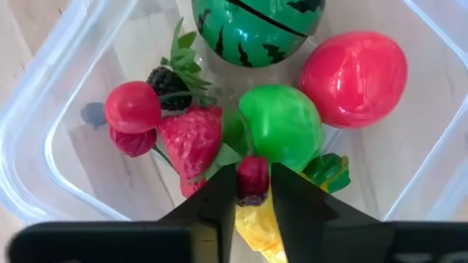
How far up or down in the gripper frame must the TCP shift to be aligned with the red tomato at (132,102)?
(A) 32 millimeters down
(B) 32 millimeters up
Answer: (B)
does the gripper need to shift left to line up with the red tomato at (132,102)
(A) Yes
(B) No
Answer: (A)
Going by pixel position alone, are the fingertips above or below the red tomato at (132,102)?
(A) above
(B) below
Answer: (B)
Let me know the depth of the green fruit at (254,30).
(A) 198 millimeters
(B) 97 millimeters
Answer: (B)
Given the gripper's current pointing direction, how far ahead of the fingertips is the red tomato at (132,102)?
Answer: 7 millimeters.
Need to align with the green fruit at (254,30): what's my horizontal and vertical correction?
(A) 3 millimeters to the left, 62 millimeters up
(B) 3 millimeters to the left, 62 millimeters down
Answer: (A)
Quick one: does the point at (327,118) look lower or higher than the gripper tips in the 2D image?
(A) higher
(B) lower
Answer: (A)
